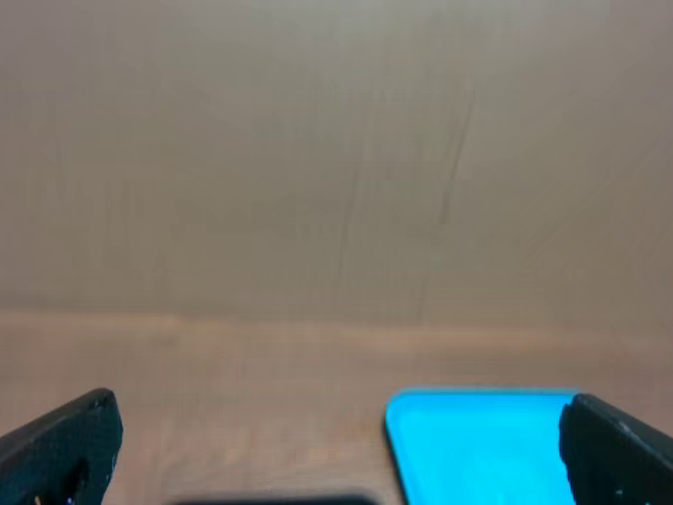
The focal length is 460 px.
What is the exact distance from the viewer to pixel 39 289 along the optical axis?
24.26 inches

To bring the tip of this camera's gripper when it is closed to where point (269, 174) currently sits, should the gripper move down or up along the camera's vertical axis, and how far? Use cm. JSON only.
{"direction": "up", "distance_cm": 13.7}

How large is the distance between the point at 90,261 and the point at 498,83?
23.58 inches

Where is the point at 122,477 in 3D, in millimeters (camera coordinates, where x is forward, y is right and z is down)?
(415, -195, 206)

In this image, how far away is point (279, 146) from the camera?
1.950 ft

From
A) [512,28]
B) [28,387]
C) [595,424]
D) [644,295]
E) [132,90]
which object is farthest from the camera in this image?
[644,295]

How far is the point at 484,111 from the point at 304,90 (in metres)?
0.248

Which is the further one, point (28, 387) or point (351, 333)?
point (351, 333)

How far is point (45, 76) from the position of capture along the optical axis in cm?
51.8

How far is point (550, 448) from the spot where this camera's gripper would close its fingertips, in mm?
529

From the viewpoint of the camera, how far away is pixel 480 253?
0.713 meters

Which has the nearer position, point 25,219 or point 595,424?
point 595,424

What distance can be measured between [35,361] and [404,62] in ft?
1.893

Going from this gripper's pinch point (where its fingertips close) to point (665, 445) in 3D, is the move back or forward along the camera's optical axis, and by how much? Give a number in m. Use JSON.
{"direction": "back", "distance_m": 0.026}

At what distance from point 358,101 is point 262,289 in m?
0.297

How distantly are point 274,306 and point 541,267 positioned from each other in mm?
440

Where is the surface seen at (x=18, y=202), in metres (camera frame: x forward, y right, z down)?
(0.567, -0.395, -0.062)

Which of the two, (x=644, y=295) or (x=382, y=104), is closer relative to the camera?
(x=382, y=104)

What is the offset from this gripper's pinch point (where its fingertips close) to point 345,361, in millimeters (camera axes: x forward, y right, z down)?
(525, 12, 114)

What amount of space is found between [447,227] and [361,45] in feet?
0.941

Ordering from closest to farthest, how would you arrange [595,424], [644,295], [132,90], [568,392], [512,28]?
1. [595,424]
2. [132,90]
3. [512,28]
4. [568,392]
5. [644,295]

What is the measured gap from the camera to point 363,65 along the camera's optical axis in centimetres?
57.0

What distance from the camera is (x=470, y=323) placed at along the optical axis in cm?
75.8

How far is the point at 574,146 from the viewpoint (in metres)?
0.666

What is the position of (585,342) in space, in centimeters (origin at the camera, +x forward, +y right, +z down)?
(75.5, 41.9, 15.2)

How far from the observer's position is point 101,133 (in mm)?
552

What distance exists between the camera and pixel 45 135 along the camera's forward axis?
1.777 ft
